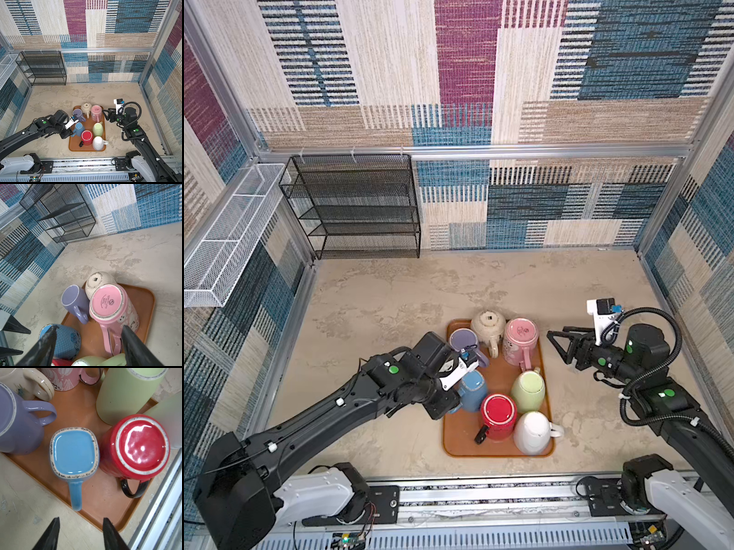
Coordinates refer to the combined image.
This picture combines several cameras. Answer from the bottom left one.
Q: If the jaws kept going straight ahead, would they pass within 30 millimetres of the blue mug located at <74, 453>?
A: no
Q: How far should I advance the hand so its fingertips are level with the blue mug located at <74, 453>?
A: About 33 millimetres, forward only.
